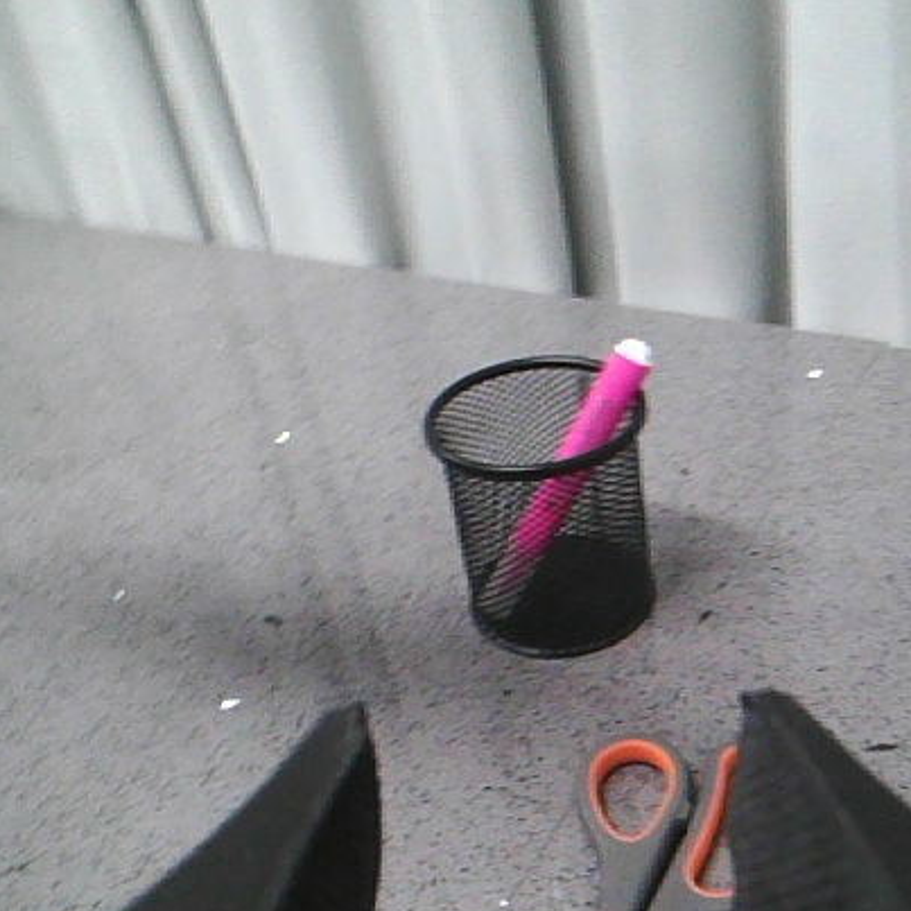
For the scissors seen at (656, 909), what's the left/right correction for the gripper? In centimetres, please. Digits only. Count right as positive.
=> 3.1
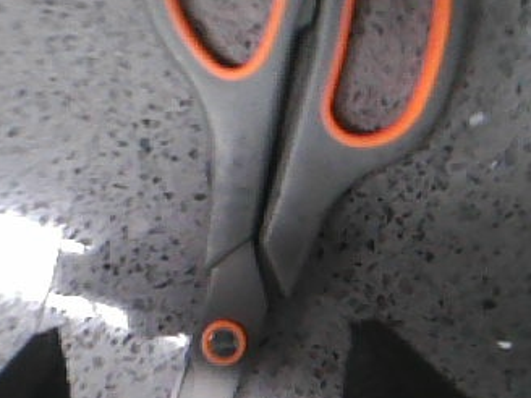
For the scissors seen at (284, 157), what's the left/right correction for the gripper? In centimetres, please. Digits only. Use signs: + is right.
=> 1.8
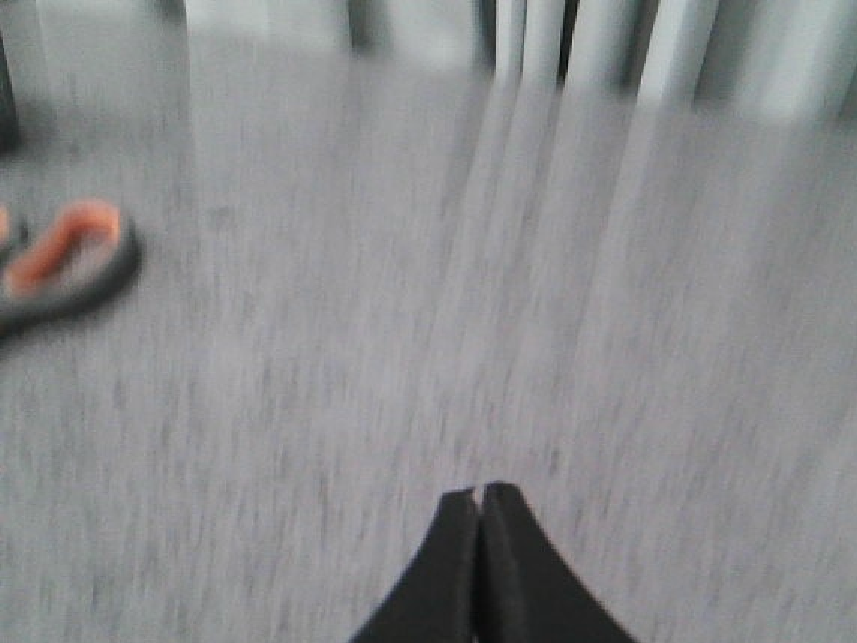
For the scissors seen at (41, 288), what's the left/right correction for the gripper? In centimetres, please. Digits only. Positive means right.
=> -14.9
